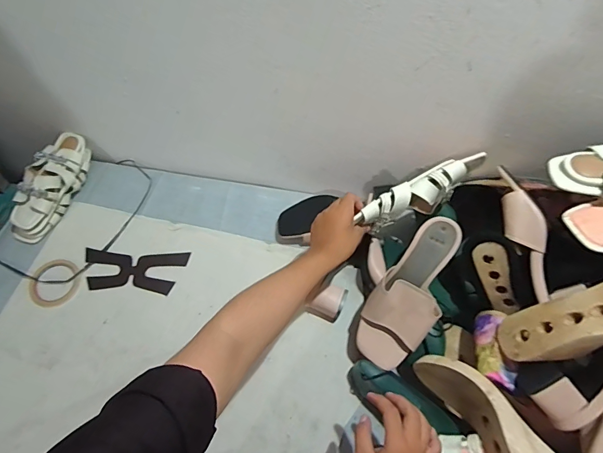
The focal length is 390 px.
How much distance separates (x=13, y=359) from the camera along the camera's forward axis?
607 millimetres

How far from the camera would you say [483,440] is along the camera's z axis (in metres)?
0.531

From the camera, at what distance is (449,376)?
56.1cm

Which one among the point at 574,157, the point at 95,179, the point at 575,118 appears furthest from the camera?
the point at 95,179

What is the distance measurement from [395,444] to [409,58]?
0.496 metres

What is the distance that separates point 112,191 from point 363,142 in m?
0.546

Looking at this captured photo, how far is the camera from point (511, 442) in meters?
0.482

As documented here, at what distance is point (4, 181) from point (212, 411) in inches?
42.89

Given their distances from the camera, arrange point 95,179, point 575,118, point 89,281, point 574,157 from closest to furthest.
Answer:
point 574,157 < point 575,118 < point 89,281 < point 95,179

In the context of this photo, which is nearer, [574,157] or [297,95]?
[574,157]

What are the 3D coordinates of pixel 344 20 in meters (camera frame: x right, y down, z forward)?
(0.058, -0.283, 0.541)

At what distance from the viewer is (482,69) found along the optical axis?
0.558 meters

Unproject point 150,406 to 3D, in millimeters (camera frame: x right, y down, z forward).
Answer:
(-120, 143, 296)

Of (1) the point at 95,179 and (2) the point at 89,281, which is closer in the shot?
(2) the point at 89,281

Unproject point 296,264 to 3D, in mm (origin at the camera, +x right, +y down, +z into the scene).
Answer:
(-9, 52, 538)

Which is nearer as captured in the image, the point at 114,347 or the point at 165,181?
the point at 114,347

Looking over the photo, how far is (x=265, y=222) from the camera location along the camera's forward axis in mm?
835

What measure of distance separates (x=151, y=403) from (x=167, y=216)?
1.861 ft

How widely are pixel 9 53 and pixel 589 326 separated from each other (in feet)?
4.098

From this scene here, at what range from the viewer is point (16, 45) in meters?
0.892

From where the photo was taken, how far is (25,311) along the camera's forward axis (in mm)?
658

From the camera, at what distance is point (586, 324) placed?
1.588ft

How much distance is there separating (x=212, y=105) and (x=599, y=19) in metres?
0.654
